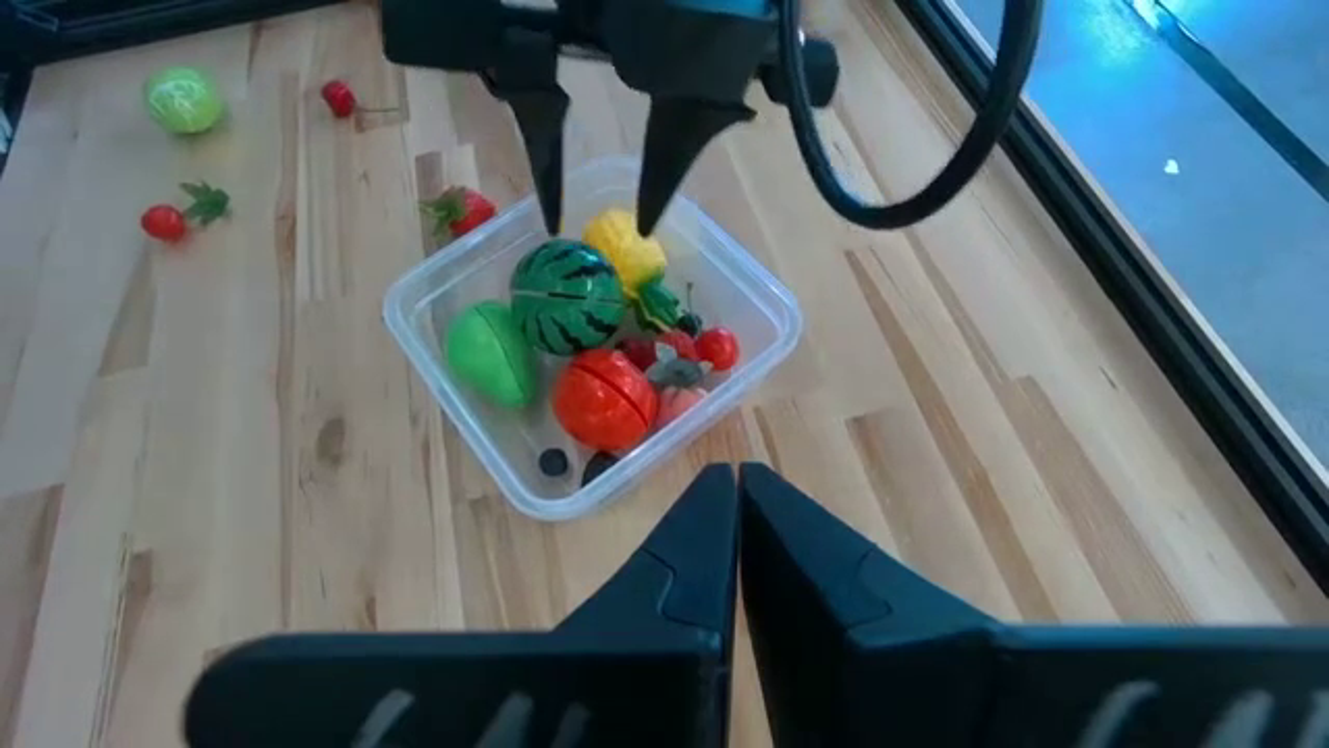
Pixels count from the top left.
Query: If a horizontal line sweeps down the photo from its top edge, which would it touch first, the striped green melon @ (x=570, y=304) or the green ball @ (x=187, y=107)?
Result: the green ball
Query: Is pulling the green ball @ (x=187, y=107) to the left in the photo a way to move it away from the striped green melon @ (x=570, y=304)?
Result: yes
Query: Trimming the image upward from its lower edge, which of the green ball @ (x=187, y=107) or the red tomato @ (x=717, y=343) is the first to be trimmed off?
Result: the red tomato
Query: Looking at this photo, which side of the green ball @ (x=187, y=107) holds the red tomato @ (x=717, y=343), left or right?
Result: right
